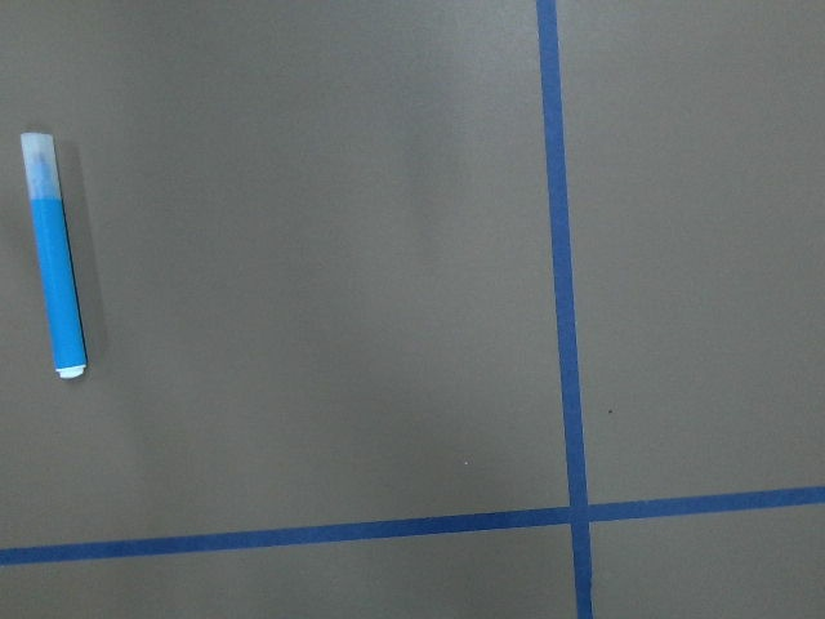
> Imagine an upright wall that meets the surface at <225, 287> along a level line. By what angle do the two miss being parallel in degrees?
90 deg
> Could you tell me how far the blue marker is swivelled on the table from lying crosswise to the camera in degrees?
83 deg
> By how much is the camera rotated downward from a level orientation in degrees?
85 deg
